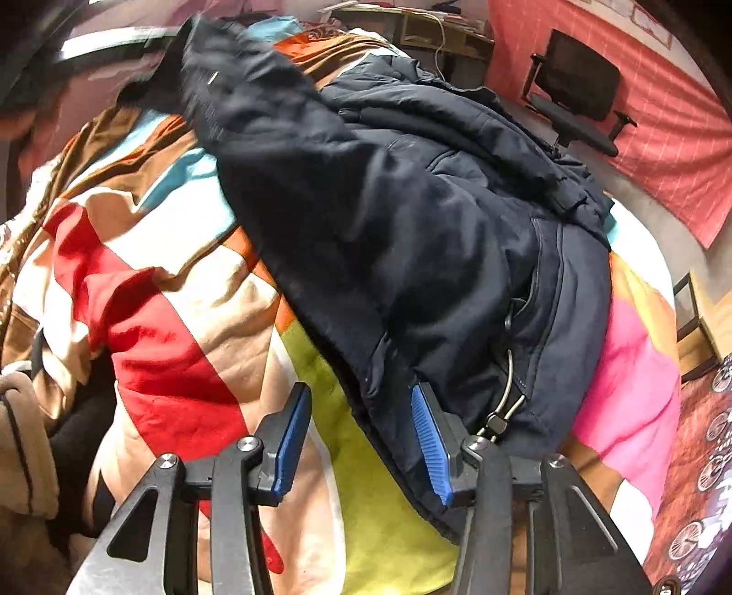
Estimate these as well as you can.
Operator: Pick the farther one: the drawcord toggle at (497, 421) or the surface at (172, 321).
Robot: The surface at (172, 321)
Operator: Pick the farther one: the surface at (267, 481) or the surface at (449, 335).
Robot: The surface at (449, 335)
Operator: Pick the farther one: the surface at (504, 151) or the surface at (252, 416).
Robot: The surface at (504, 151)
Operator: Range to the surface at (586, 355)?
Robot: Roughly 150 mm
